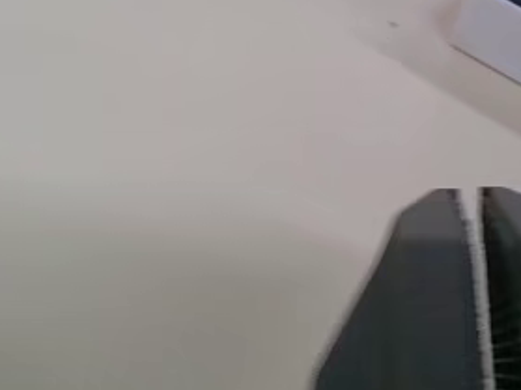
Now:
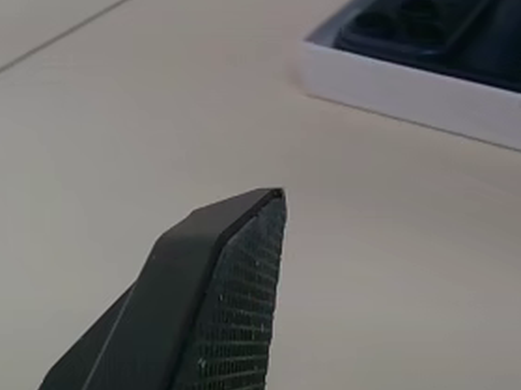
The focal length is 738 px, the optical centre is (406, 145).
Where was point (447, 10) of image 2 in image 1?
out of view
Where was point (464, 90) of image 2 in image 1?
out of view
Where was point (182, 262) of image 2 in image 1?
on the gripper
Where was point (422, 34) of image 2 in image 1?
out of view
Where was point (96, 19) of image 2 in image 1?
out of view
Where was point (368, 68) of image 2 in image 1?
out of view
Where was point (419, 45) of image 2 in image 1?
out of view
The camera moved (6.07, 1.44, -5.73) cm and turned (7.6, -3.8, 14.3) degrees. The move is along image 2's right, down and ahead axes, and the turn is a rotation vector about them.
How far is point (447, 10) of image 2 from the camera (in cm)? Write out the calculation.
Same point in image 1: out of view, so can't triangulate
Depth ≈ 28.2 cm
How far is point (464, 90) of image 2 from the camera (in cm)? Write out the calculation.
Same point in image 1: out of view, so can't triangulate
Depth ≈ 24.2 cm
